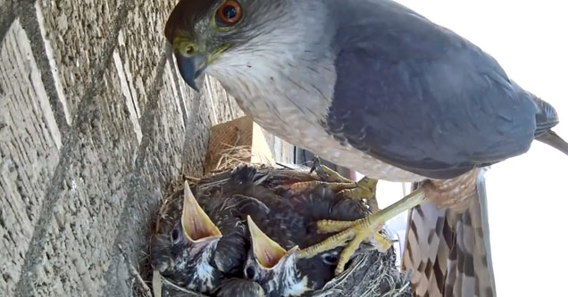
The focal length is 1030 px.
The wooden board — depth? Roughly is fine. about 42 inches
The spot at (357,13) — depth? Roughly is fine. about 34 inches
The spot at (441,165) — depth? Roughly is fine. about 35 inches
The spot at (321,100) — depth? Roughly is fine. about 33 inches
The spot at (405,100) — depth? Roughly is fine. about 33 inches
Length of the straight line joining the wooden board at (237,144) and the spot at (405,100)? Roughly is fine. about 11 inches
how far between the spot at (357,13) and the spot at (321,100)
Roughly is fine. about 3 inches
